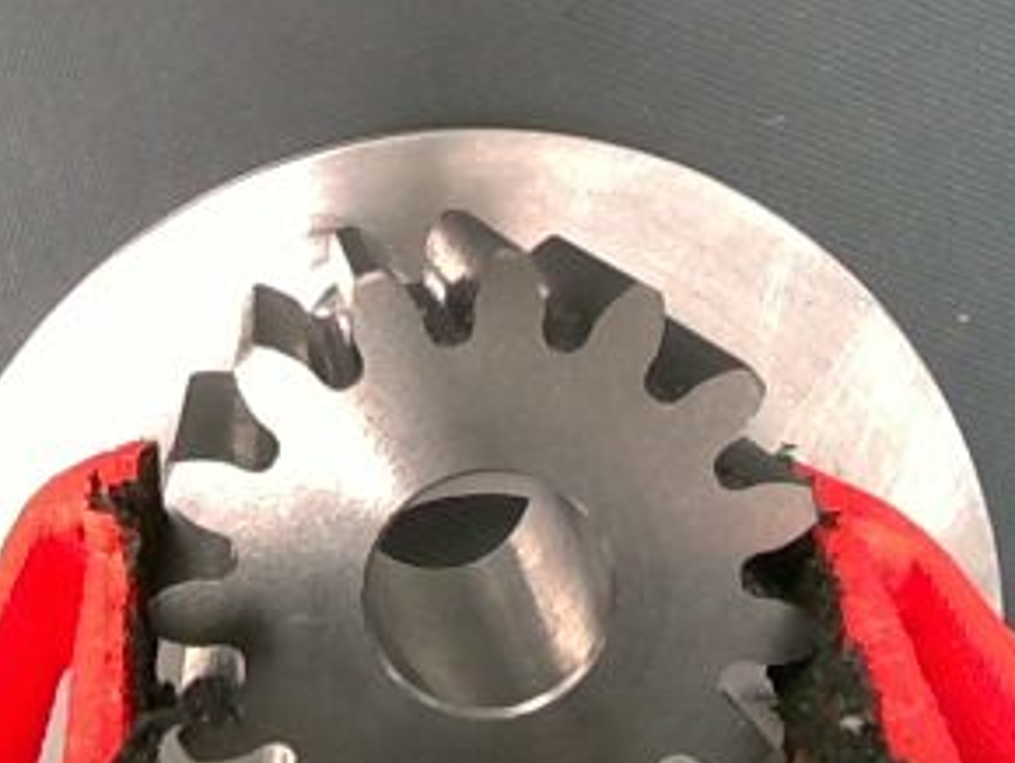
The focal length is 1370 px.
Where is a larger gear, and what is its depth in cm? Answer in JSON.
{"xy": [467, 544], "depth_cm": 9.8}
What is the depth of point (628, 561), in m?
0.083
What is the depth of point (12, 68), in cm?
16.4
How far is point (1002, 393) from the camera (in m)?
0.184
